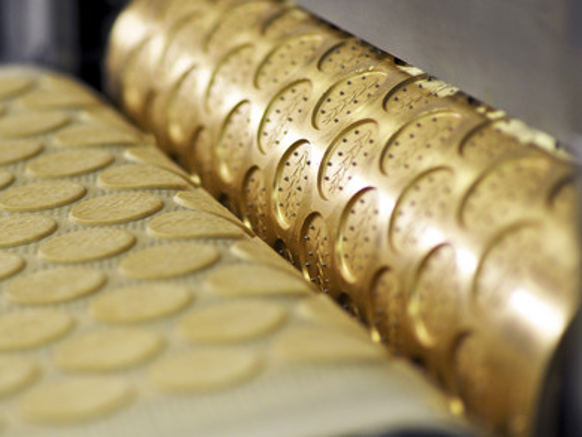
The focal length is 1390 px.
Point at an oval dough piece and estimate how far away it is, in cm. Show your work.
Pixel: (75, 400)
Endpoints: (20, 407), (132, 391)
Size in pixels = sqrt((132 - 20)**2 + (407 - 391)**2) = 113 px
Actual size ~ 6.4 cm
Distance = focal length * actual size / size in pixels = 1390 * 6.4 / 113 = 78.7 cm
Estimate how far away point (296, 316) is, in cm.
84.1
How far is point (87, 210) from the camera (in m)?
0.988
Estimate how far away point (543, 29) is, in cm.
82.3
